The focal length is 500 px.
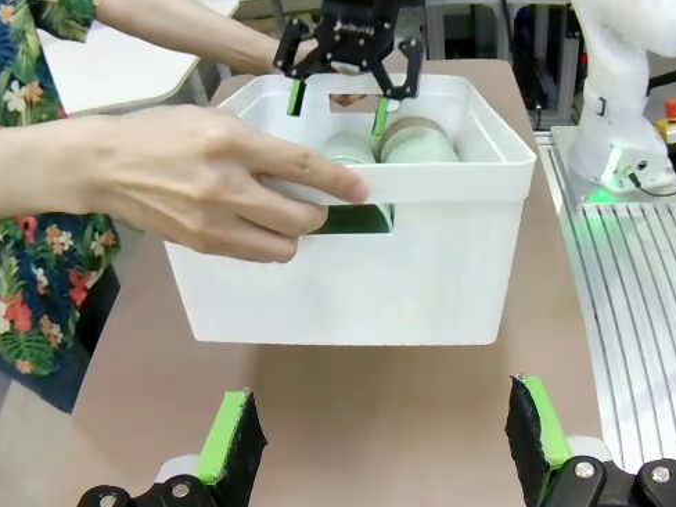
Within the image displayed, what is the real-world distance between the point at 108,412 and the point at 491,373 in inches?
17.26

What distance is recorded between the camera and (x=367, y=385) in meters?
0.520

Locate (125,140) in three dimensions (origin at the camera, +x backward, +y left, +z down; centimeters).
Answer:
(-24.3, 11.1, -5.9)

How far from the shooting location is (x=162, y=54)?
48.67 inches

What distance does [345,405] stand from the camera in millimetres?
508

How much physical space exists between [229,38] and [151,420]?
1.561 ft

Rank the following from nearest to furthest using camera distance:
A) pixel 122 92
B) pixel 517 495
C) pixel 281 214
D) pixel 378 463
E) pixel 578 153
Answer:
pixel 281 214 → pixel 517 495 → pixel 378 463 → pixel 578 153 → pixel 122 92

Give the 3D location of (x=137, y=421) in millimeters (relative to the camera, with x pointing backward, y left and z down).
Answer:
(-521, 228, 192)

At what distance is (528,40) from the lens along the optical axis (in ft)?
7.655

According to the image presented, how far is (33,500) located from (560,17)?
2679 millimetres

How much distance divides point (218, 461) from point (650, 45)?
2.496ft

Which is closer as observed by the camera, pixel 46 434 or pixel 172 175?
pixel 172 175

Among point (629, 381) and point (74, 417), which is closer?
point (74, 417)

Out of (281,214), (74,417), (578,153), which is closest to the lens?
(281,214)

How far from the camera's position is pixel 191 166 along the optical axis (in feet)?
0.792

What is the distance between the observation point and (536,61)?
7.377 feet

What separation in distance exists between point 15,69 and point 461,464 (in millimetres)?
663

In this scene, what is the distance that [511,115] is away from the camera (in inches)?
31.75

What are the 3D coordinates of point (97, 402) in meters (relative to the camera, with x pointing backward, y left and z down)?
(-0.543, 0.291, 0.181)

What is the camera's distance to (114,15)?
554 millimetres

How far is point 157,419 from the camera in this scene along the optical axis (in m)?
0.521

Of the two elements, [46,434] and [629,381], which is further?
[46,434]

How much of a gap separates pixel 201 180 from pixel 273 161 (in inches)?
1.51
